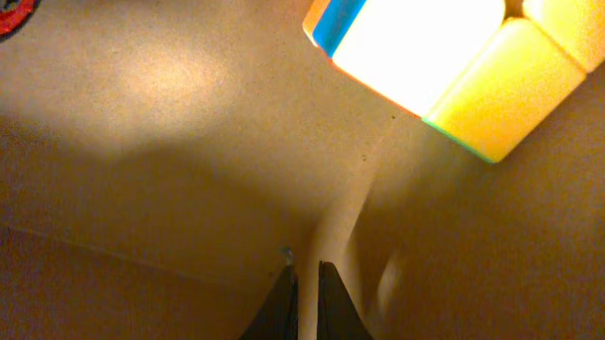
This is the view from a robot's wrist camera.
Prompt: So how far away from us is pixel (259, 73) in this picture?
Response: 100 mm

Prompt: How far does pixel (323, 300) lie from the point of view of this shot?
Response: 73 mm

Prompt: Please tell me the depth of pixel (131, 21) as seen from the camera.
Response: 88 mm

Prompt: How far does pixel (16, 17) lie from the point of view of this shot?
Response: 88 mm

